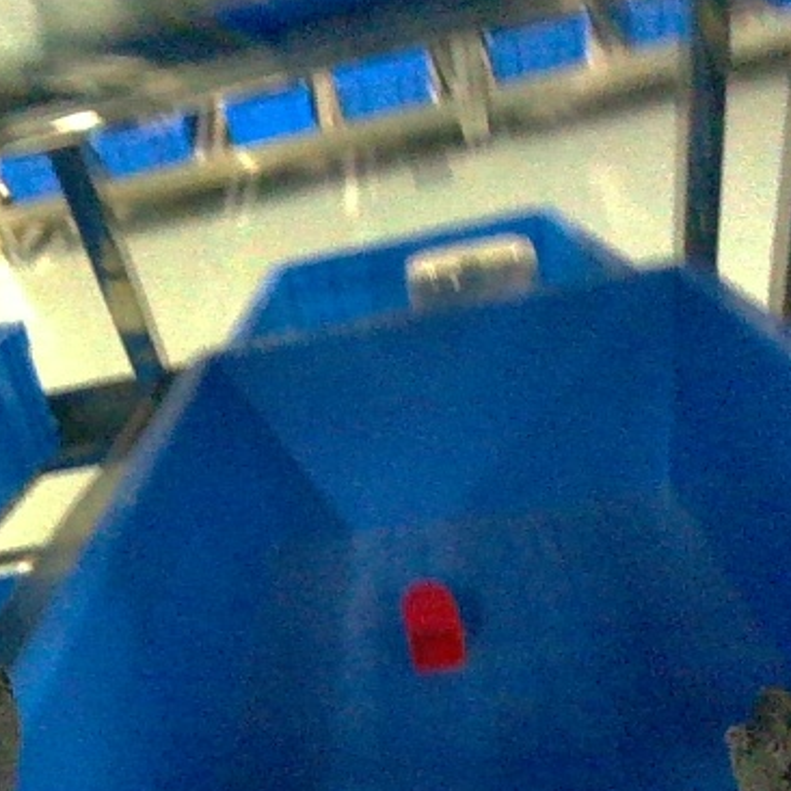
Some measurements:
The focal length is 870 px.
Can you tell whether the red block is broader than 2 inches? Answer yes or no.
No

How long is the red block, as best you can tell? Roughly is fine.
Roughly 2 inches at its longest.

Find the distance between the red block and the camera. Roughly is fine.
The camera is 21 inches from the red block.

